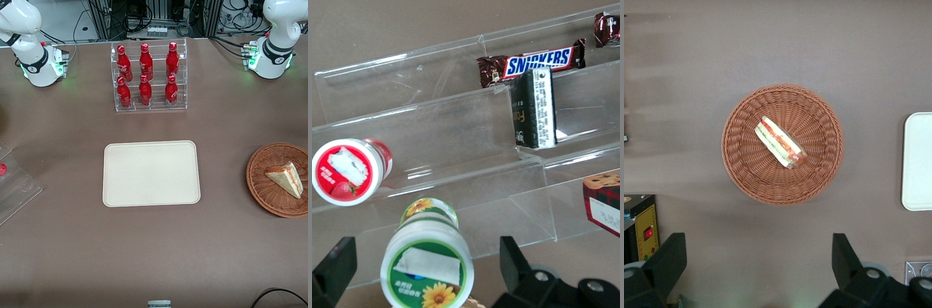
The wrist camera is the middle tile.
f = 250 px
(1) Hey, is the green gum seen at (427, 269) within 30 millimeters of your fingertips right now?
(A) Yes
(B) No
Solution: (A) Yes
